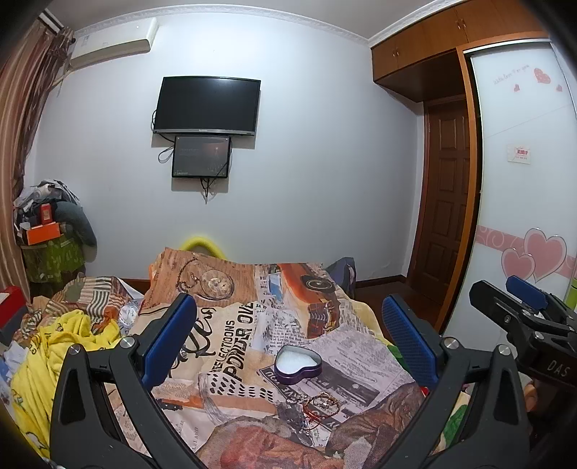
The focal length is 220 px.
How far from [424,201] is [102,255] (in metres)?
3.022

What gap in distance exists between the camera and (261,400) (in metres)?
0.298

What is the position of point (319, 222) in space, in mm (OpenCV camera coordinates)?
(249, -86, 1811)

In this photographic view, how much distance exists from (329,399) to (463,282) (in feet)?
3.945

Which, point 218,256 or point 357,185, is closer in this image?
point 218,256

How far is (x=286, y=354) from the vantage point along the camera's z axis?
45.1 centimetres

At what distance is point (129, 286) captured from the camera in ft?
2.779

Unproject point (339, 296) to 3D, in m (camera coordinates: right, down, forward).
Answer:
(0.196, 0.249, 0.835)

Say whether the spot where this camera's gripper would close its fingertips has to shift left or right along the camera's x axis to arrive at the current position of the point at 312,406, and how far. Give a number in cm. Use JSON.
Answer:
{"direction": "right", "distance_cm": 4.2}

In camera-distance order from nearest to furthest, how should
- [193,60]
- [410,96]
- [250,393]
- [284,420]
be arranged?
[284,420] < [250,393] < [193,60] < [410,96]

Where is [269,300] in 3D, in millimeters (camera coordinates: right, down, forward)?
(-66, 233, 734)

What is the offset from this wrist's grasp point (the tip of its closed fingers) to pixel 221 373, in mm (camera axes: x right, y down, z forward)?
(-125, 225, 204)

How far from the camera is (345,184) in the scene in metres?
1.811

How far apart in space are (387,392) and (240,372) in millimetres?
294

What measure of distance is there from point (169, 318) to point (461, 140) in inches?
91.17

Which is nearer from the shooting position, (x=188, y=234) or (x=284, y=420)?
(x=284, y=420)

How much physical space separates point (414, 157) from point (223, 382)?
2.475 meters

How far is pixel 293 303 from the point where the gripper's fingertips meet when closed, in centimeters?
70.3

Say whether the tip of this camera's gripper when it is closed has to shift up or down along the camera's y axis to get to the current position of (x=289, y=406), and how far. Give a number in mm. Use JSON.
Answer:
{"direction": "down", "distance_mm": 277}

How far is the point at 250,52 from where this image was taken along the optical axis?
1305 mm

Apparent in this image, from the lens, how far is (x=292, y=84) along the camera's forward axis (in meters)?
1.477

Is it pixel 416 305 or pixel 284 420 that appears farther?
pixel 416 305

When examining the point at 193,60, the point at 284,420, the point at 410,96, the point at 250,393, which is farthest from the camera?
the point at 410,96

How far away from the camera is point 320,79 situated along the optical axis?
1.527 m

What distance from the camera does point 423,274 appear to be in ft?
6.506

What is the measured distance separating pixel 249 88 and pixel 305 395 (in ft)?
5.573

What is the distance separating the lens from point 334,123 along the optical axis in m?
1.657
